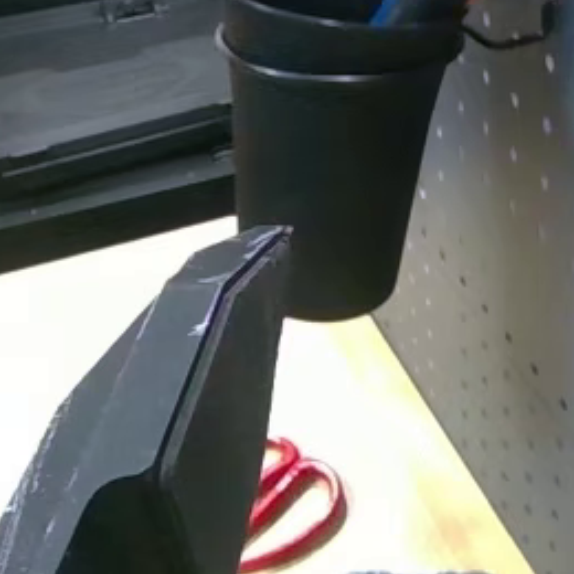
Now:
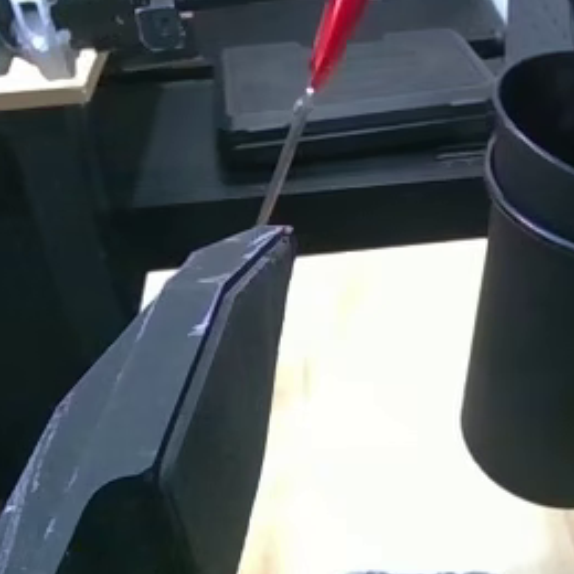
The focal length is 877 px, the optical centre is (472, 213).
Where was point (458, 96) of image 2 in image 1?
[224, 94]
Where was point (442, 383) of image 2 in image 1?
hidden
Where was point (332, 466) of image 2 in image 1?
hidden
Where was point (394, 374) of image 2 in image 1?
hidden
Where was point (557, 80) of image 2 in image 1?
out of view
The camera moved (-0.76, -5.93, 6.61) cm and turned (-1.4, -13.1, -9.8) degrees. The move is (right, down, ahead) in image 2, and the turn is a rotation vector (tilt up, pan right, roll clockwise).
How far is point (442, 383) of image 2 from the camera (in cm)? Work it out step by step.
In image 1: hidden, so can't triangulate
Estimated depth ~ 57.6 cm
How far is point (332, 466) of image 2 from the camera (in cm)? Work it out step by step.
In image 1: hidden, so can't triangulate
Estimated depth ~ 51.9 cm
